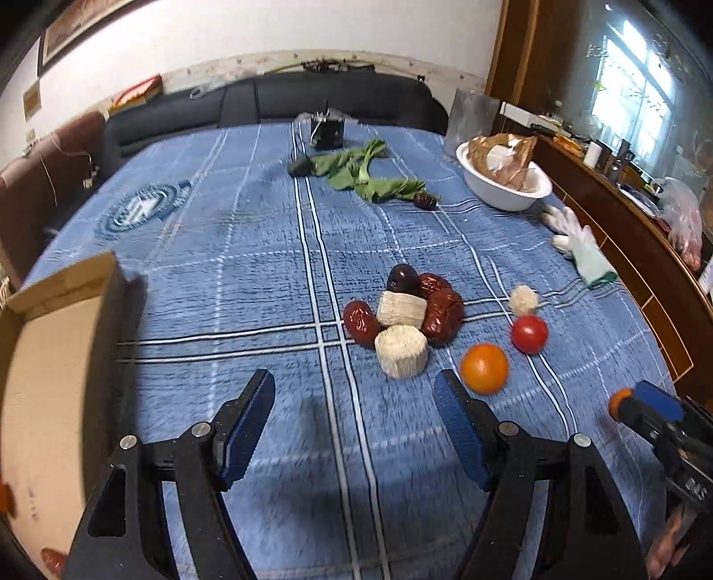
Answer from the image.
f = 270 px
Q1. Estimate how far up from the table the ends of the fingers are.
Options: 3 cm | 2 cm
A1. 3 cm

